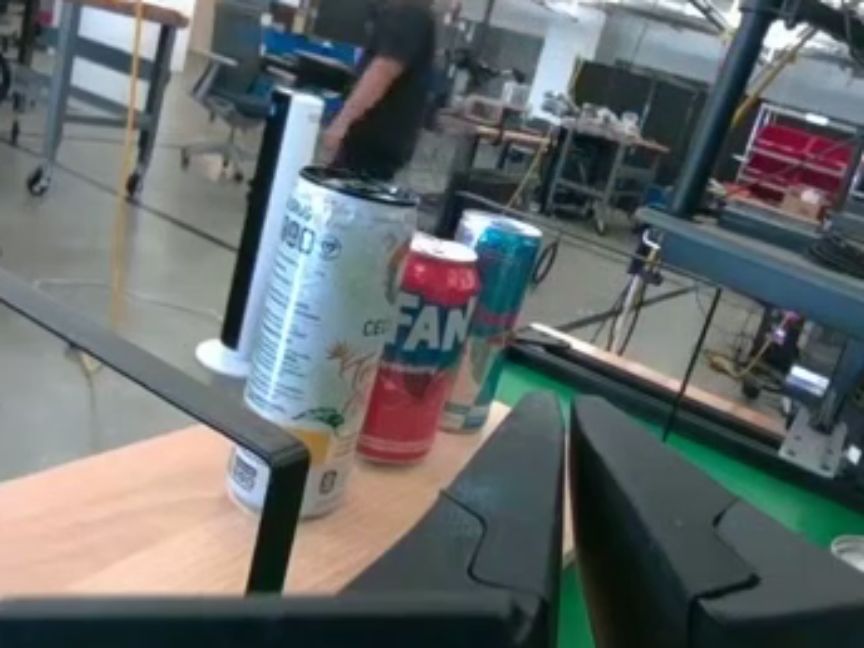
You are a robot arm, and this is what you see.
[INFO] the red Fanta can at (x=438, y=300) horizontal offset from tool tip: left by 4 cm
[INFO] the blue can at (x=503, y=239) depth along approach from the fingertips: 36 cm
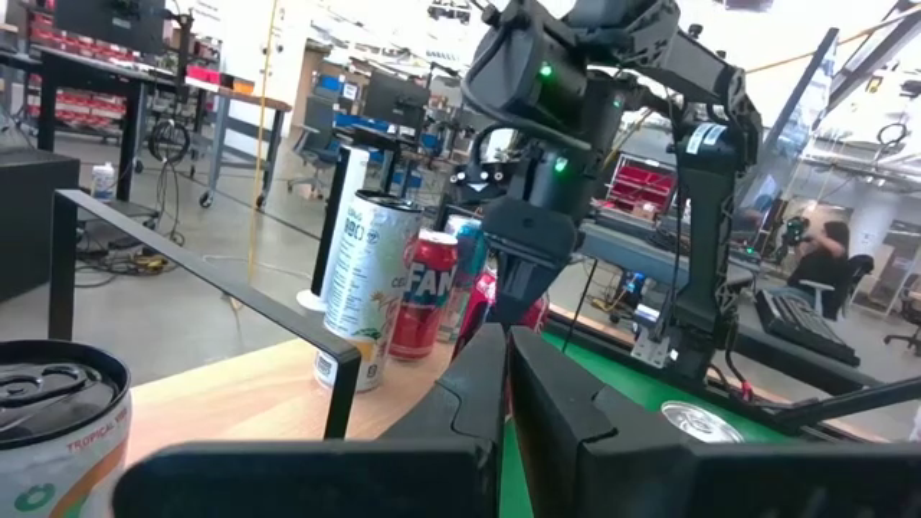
[INFO] the red Coca-Cola can at (x=426, y=295) horizontal offset from tool tip: left by 5 cm
[INFO] the red Coca-Cola can at (x=426, y=295) depth along approach from the fingertips: 30 cm
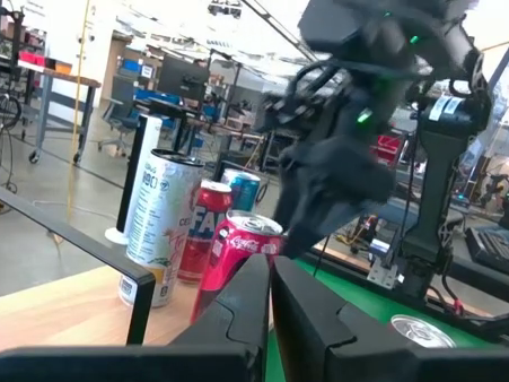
[INFO] the red Coca-Cola can at (x=214, y=192) horizontal offset from tool tip: left by 4 cm
[INFO] the red Coca-Cola can at (x=214, y=192) depth along approach from the fingertips: 31 cm
